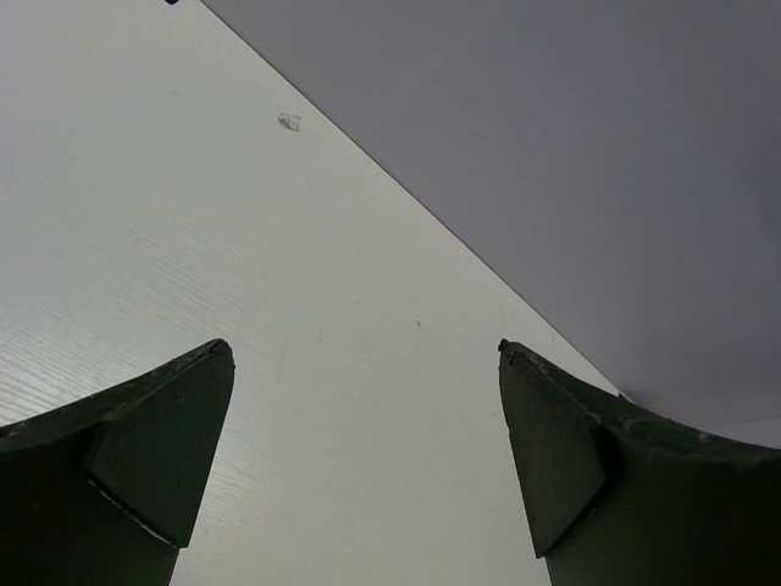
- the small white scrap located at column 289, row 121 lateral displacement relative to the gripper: left by 98 mm
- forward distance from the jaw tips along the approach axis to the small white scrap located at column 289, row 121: 396 mm
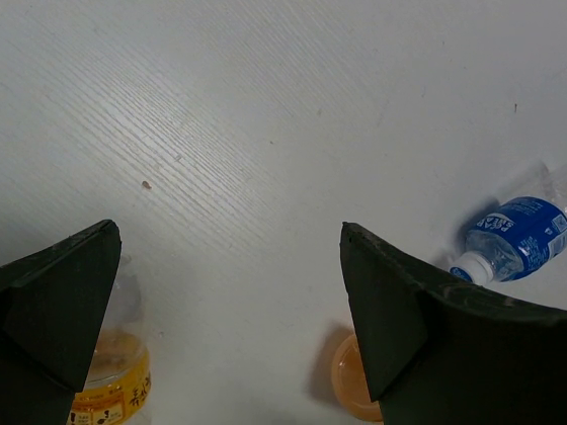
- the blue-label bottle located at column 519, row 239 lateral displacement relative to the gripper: right by 252 mm
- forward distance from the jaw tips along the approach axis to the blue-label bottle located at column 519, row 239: 106 mm
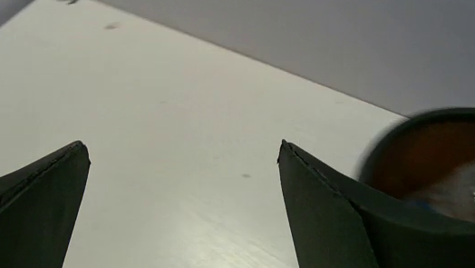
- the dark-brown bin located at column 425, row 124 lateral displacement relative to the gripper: right by 188 mm
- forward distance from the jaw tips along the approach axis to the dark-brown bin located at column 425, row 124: 89 mm
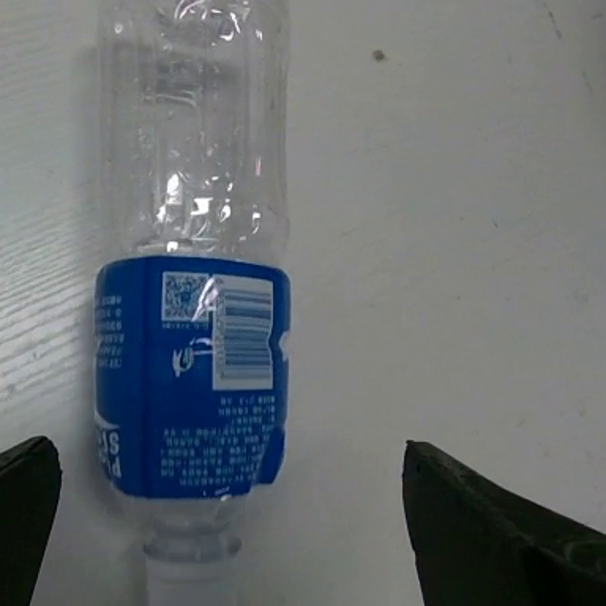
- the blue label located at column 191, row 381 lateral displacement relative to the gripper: left by 11 mm
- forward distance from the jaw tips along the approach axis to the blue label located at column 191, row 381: 29 mm
